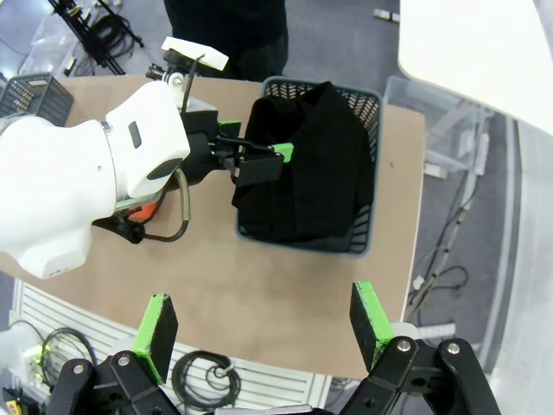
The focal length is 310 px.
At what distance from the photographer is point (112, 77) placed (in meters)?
0.711

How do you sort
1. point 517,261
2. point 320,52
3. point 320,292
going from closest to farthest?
point 320,292
point 517,261
point 320,52

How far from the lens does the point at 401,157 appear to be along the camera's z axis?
63.1 centimetres

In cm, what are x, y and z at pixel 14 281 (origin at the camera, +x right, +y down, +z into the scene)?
(-91.4, 23.0, 80.3)

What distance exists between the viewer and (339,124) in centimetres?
45.3

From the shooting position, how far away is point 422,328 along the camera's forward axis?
54.47 inches

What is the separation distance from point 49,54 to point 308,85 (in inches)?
94.44

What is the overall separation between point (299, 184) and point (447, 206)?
54.17 inches

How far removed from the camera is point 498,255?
4.677ft

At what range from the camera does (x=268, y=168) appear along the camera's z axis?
32.4cm

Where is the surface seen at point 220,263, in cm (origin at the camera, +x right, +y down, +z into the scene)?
(-11.2, 9.6, 62.5)

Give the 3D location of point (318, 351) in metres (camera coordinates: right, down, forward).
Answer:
(0.085, 0.272, 0.588)

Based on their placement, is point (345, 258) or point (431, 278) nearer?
point (345, 258)

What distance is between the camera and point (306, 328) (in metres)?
0.597

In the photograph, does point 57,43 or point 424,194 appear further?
point 57,43

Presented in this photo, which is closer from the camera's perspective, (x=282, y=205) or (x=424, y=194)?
(x=282, y=205)

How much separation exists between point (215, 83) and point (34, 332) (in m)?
0.941

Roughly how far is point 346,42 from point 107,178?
1847 mm

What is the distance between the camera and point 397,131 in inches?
25.15

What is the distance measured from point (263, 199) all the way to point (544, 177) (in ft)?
5.338

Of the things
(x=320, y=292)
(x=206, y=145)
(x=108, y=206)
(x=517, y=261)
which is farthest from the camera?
(x=517, y=261)

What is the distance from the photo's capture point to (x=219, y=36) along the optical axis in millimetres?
753

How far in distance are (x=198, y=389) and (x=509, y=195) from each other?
70.86 inches
